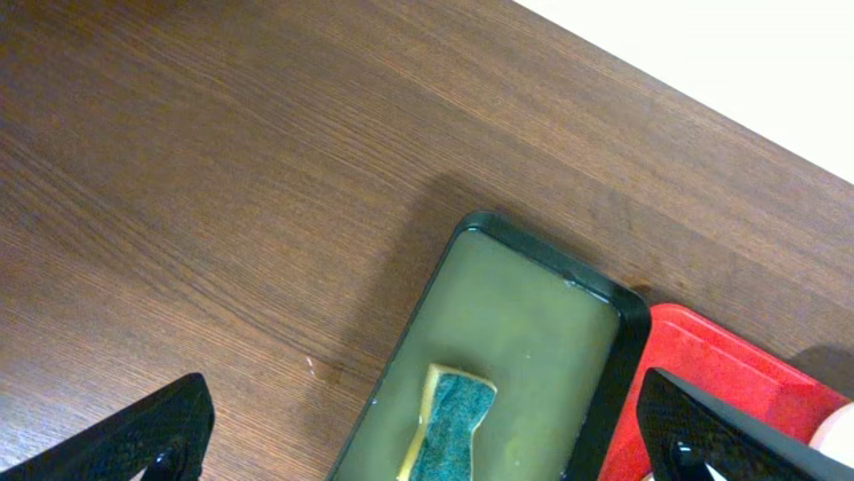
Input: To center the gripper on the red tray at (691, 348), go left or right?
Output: right
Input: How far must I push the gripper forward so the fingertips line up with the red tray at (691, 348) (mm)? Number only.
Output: 253
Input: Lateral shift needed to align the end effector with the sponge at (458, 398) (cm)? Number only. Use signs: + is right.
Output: 2.3
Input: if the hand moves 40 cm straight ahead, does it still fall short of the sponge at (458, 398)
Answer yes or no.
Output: no
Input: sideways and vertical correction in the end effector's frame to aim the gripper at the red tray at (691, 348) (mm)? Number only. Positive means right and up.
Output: 251, -199
